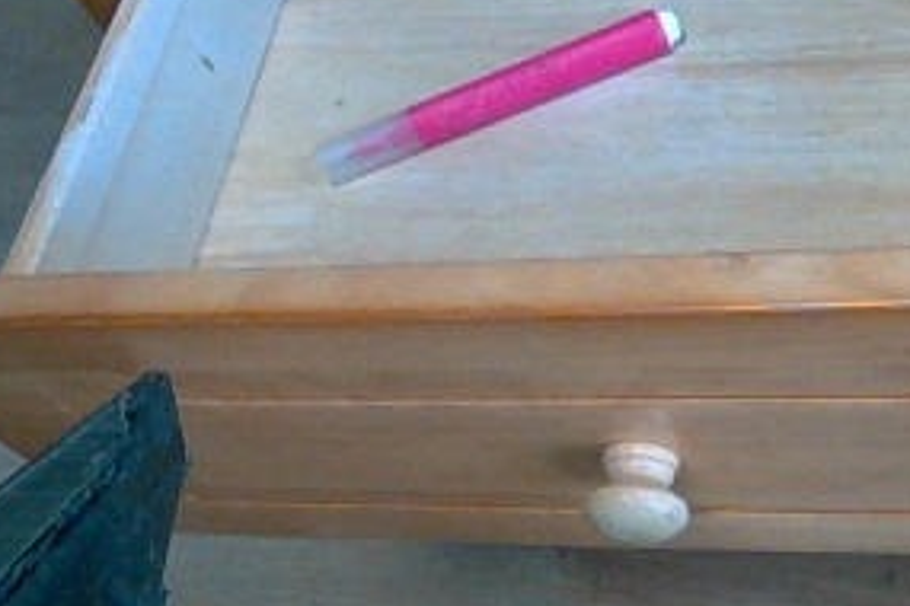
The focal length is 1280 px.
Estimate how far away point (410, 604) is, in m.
0.663
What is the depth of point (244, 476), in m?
0.357
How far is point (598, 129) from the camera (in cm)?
42.7
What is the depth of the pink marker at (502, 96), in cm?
44.1
